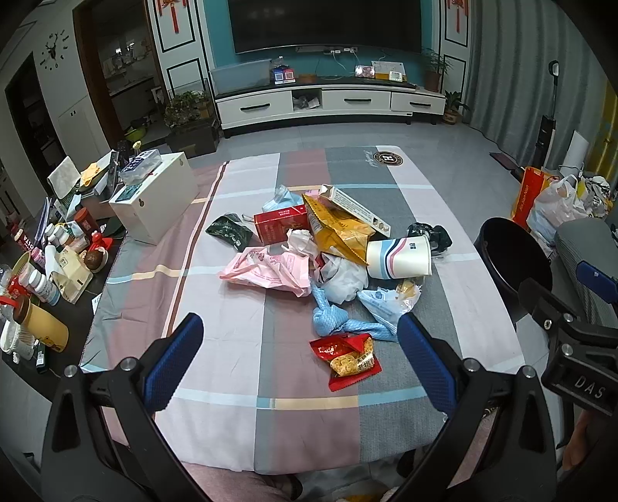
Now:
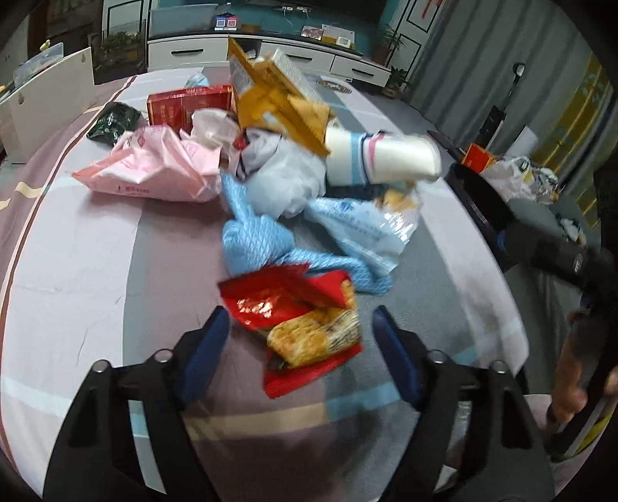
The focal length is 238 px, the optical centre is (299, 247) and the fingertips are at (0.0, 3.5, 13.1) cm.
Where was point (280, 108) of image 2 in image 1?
[338, 243]
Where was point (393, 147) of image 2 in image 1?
[404, 258]
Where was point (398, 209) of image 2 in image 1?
[407, 296]
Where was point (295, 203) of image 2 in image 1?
[349, 296]
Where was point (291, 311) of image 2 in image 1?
[342, 352]
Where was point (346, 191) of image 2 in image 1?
[381, 281]
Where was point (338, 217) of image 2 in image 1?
[372, 303]
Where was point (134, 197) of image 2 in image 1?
[258, 286]
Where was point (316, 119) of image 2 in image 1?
[360, 245]
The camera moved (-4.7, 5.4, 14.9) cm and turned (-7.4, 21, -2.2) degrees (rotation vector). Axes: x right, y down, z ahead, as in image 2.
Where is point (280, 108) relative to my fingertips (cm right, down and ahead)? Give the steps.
Same point in image 1: (338, 243)
Lens distortion: too large to triangulate
Estimated depth ≈ 14.8 cm
Right of the camera ≈ -1.4 cm
Down from the camera ≈ -9.9 cm
Offset = (right, down, depth) − fingertips = (-1.4, -9.9, 14.8) − (0.0, 3.5, 13.1) = (-1.4, -13.4, 1.7) cm
Would closing now pinch that exact spot? no
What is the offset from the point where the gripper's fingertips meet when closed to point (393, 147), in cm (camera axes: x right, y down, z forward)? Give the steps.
Same point in image 1: (404, 258)
Lens distortion: too large to triangulate
Estimated depth ≈ 15.9 cm
Right of the camera ≈ 7.1 cm
Down from the camera ≈ -7.6 cm
Offset = (right, down, depth) − fingertips = (7.1, -7.6, 15.9) − (0.0, 3.5, 13.1) = (7.1, -11.1, 2.8) cm
Would closing now pinch that exact spot? no
